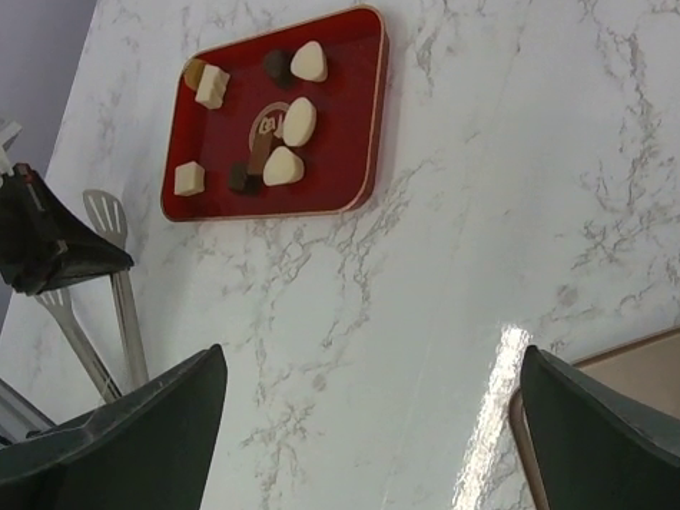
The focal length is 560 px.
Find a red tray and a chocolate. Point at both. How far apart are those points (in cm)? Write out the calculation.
Red tray: pixel (345, 128), depth ≈ 44.8 cm
Chocolate: pixel (298, 121), depth ≈ 45.1 cm
Gap across the image ≈ 3.9 cm
Depth gap = 45.1 - 44.8 = 0.3 cm
Distance = √(gap across the image² + depth gap²) = √(3.9² + 0.3²) = 3.9 cm
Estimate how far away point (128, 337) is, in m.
0.55
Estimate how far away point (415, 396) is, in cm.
38.2
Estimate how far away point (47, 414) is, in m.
0.62
